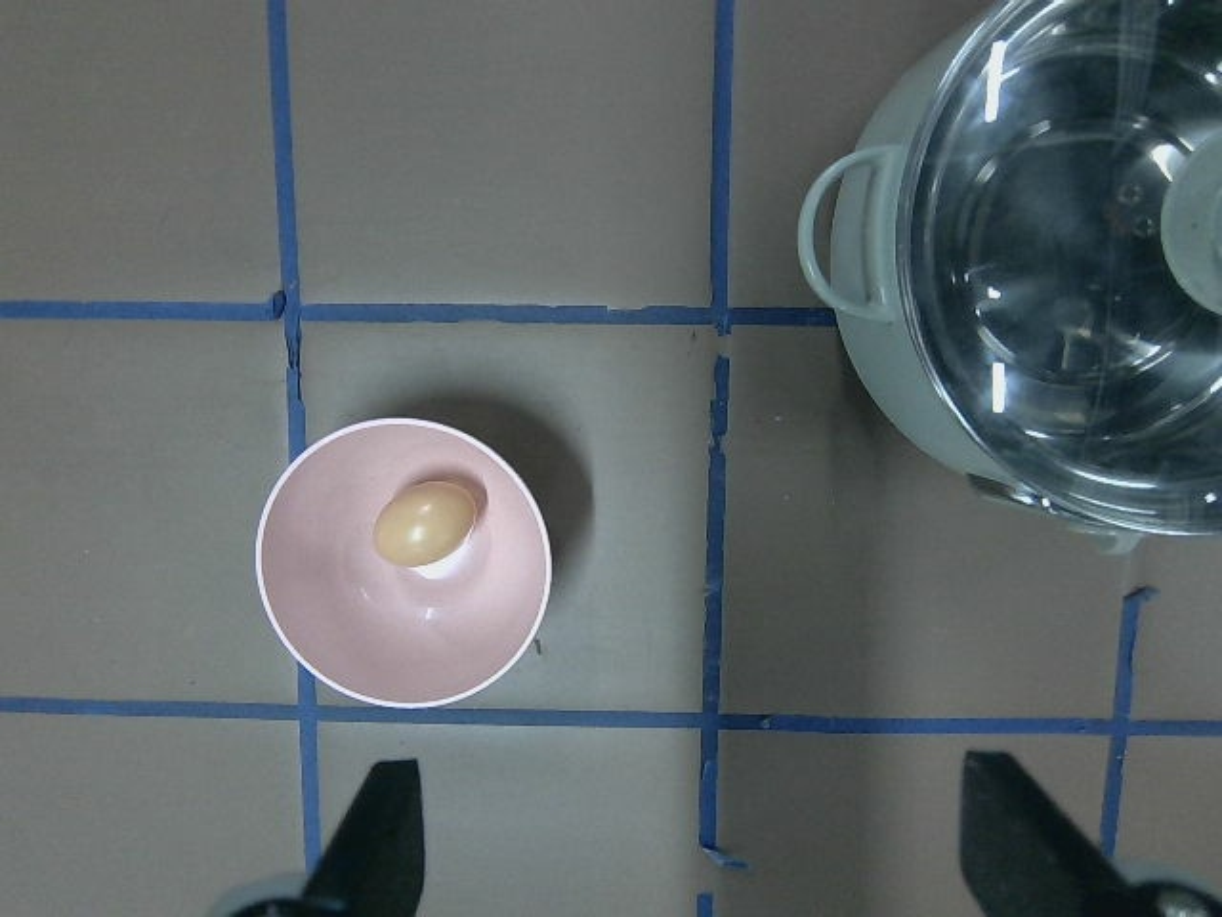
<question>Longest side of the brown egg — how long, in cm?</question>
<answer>5.8</answer>
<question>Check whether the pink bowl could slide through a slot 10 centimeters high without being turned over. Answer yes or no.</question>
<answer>Yes.</answer>
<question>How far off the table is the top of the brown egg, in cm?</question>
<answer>4.1</answer>
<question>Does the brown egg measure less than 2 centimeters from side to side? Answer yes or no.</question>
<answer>No.</answer>
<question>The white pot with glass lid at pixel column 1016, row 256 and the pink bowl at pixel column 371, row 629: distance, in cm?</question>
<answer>39.0</answer>
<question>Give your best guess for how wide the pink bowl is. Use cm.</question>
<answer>14.8</answer>
